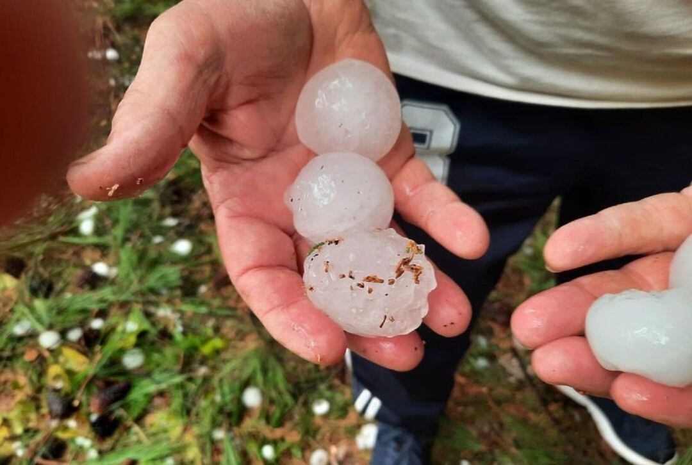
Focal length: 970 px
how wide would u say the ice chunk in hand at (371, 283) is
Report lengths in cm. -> 4.9 centimetres
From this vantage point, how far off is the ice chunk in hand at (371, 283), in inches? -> 14.5 inches
